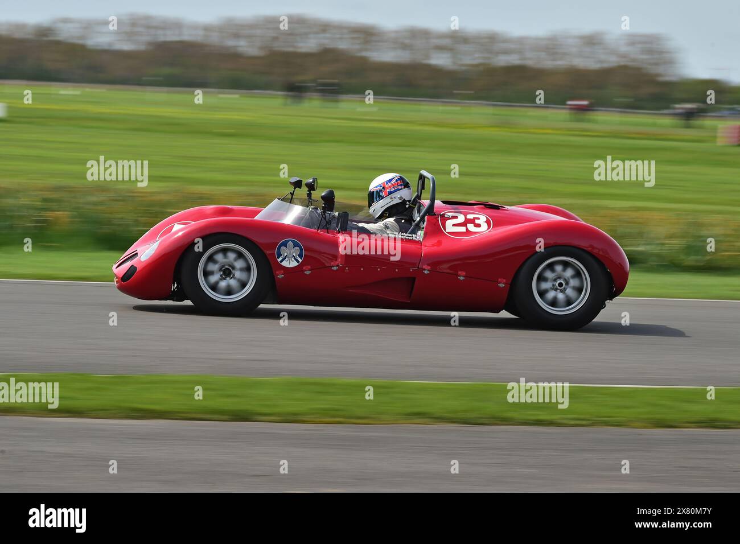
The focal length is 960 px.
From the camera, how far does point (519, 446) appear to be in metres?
5.25

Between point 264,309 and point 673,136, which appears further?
point 673,136

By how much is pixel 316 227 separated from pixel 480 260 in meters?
1.53

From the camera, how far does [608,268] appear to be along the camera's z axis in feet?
28.8

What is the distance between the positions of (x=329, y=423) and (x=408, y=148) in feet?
83.3

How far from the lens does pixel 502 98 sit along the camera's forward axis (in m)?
54.3

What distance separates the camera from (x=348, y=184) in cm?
2238

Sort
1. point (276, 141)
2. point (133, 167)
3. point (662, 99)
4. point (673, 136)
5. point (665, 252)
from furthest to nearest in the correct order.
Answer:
point (662, 99) > point (673, 136) > point (276, 141) > point (133, 167) > point (665, 252)

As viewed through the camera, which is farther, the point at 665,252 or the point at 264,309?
the point at 665,252

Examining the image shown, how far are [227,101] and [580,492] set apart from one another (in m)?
44.1

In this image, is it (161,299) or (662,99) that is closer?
(161,299)

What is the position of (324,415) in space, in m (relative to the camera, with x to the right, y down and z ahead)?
(-0.27, 0.86, 5.70)

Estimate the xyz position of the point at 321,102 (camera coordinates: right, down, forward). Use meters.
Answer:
(-2.44, -8.59, 48.47)

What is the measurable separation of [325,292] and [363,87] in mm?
52737

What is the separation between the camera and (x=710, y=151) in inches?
1371

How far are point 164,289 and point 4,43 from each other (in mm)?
63274

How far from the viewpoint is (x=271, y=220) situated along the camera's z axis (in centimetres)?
881

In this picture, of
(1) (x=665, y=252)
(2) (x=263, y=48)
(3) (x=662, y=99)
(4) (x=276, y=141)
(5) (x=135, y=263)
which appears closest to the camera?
(5) (x=135, y=263)

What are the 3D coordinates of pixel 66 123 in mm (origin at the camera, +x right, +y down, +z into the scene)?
(-10235, -4997, 32188)

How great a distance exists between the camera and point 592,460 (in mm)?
5031

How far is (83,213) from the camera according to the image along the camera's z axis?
1439 cm

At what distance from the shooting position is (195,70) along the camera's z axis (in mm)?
61312
